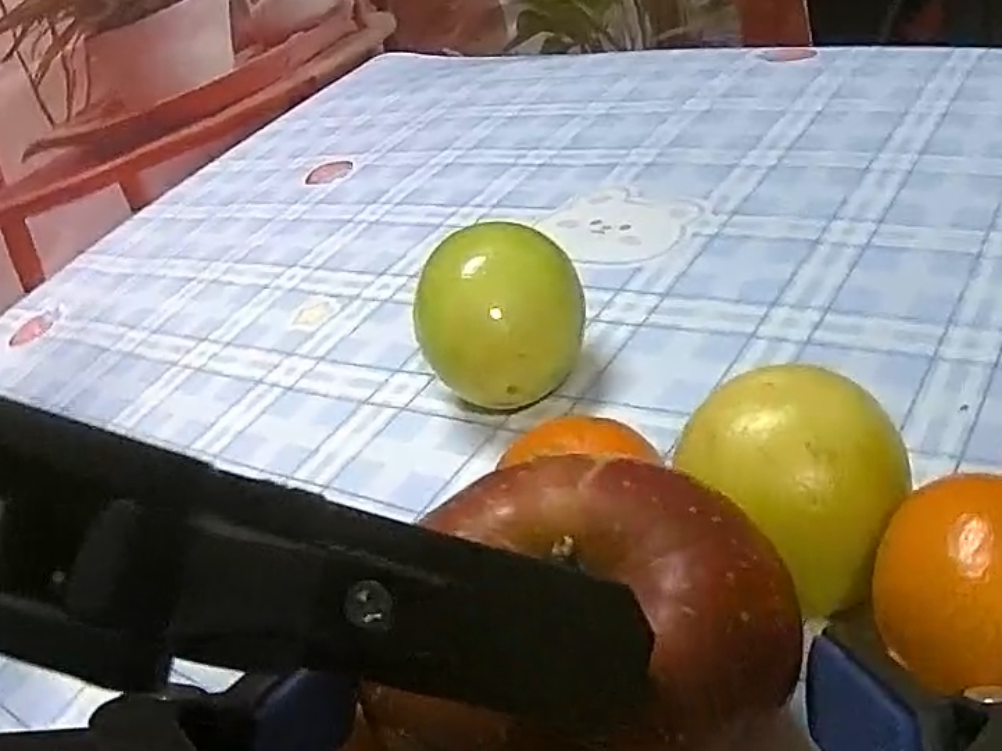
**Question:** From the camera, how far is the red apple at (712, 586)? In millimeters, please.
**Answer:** 133

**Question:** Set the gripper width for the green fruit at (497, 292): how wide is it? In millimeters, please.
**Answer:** 43

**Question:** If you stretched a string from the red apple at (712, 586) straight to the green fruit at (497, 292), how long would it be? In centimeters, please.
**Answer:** 13

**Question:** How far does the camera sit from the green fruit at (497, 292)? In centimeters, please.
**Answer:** 25

